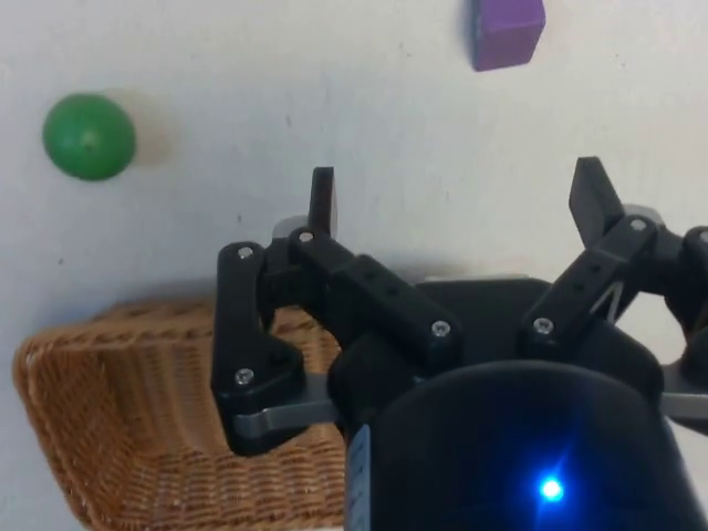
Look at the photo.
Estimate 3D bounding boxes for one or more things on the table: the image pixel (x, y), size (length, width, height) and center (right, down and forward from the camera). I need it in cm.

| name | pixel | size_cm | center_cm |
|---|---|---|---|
| green ball | [87, 136] | [3.9, 3.6, 3.9] | [-13.1, -6.9, 34.6] |

